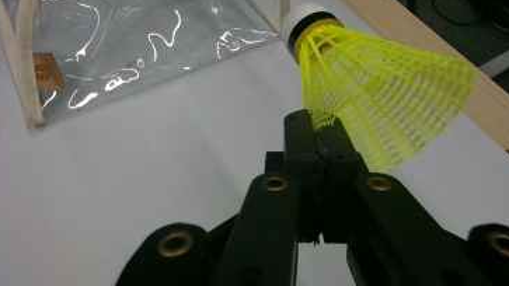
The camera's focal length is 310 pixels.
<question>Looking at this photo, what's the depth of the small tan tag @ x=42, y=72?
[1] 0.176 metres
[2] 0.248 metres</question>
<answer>2</answer>
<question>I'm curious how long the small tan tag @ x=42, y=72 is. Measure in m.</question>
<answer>0.030 metres</answer>
